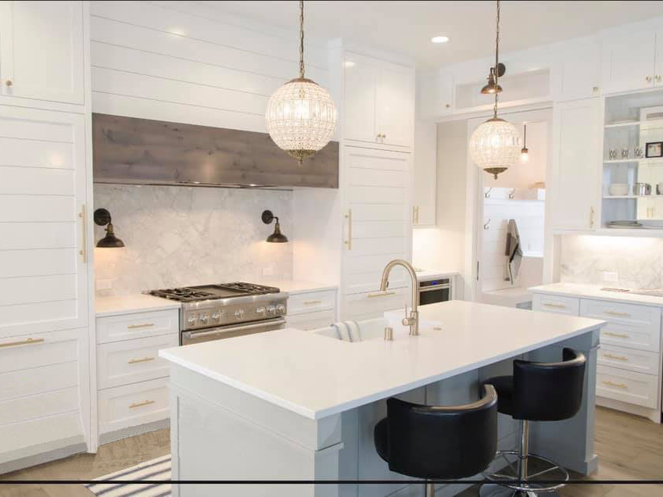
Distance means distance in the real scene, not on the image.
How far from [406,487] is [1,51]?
2646 mm

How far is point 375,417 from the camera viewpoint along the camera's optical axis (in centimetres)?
225

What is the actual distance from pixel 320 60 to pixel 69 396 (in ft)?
9.48

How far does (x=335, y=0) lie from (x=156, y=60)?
102 inches

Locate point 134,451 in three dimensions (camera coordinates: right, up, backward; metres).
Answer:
(-1.13, -1.16, -3.19)

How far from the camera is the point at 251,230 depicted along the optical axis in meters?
4.44

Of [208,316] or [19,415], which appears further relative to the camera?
[208,316]

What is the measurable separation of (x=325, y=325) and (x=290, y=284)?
1.38 ft

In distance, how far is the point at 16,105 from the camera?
274cm

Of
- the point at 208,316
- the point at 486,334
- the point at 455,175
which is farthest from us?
the point at 455,175

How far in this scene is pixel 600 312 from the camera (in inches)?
158

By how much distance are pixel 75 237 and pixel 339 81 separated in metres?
2.26

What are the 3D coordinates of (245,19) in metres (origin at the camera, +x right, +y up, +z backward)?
(-0.18, 0.48, -1.16)

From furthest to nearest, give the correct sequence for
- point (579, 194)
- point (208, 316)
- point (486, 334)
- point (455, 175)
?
point (455, 175), point (579, 194), point (208, 316), point (486, 334)

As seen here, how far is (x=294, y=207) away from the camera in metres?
4.71

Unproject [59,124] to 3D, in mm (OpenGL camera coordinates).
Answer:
(-1420, 647, -2908)

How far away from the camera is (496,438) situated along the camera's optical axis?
2020mm

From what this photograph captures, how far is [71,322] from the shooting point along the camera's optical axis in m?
3.01

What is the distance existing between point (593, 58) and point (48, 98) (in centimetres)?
372

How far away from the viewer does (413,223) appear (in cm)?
511

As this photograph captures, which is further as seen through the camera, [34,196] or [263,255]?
[263,255]

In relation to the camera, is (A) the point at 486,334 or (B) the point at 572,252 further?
(B) the point at 572,252

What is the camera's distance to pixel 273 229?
15.0 feet
